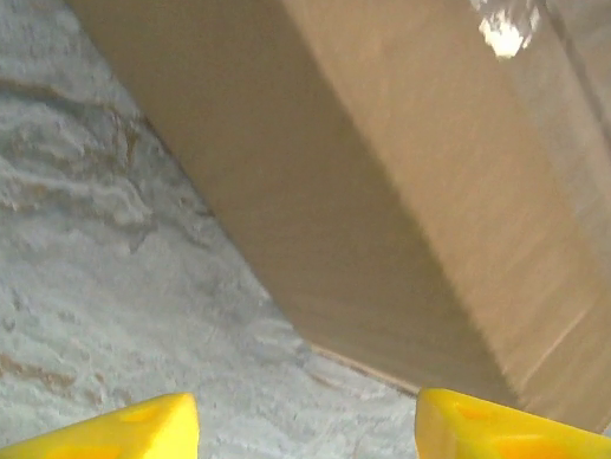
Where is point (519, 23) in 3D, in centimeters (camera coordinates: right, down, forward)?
(5.3, -5.1, 11.6)

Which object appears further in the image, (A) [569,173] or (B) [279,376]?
(B) [279,376]

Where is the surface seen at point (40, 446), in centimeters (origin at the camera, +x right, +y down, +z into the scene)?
(-4.0, 3.2, 6.7)

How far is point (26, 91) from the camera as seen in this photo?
0.216 m

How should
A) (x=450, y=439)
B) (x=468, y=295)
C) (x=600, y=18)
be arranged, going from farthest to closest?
1. (x=600, y=18)
2. (x=468, y=295)
3. (x=450, y=439)

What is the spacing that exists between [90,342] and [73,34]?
0.494ft

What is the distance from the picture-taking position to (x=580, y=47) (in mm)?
126

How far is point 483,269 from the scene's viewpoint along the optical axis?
0.360 feet

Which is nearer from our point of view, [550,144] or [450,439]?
[450,439]

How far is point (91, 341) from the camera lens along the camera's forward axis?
0.219 m

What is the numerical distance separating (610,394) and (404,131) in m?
0.095

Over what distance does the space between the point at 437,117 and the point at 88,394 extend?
203 millimetres

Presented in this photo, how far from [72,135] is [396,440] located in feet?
0.835

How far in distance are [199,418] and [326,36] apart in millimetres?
208

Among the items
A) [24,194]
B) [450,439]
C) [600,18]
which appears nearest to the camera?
[450,439]

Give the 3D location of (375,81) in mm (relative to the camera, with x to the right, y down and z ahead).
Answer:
(14, -31, 97)

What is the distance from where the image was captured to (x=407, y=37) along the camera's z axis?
10.0cm

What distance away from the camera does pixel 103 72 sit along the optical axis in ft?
0.758

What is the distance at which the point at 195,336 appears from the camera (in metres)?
0.240

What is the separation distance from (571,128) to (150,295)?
0.636ft

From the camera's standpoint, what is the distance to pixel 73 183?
22.1 centimetres

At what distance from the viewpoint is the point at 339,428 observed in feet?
0.891

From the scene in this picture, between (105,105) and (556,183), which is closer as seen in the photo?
(556,183)
